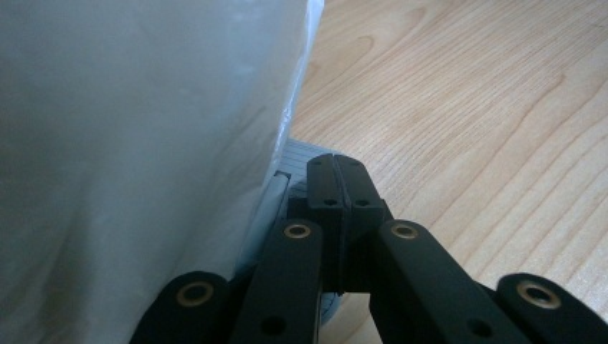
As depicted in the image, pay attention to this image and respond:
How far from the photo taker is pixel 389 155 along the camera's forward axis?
0.471ft

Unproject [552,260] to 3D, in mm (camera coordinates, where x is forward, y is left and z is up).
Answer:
(113, -91, -32)

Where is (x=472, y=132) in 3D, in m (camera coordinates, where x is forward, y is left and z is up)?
(0.148, -0.080, 0.019)

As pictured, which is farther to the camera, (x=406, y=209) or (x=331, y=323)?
(x=406, y=209)

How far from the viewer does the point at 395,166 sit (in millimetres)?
140

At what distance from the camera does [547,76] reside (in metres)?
0.167

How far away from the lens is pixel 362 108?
16.1cm

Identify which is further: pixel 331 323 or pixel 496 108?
pixel 496 108

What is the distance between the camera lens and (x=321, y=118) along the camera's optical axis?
0.520 feet

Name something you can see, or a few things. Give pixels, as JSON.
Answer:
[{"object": "white bag", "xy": [131, 144]}]

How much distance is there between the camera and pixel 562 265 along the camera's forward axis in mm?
112

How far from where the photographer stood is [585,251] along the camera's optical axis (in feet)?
0.374

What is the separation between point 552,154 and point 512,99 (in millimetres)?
36

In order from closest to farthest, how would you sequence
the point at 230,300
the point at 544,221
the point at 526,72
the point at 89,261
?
1. the point at 230,300
2. the point at 89,261
3. the point at 544,221
4. the point at 526,72

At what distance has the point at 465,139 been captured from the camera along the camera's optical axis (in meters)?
0.146

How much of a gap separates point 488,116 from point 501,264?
0.076 metres

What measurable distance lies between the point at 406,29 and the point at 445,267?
0.180m

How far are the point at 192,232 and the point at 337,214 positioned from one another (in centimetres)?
5.1
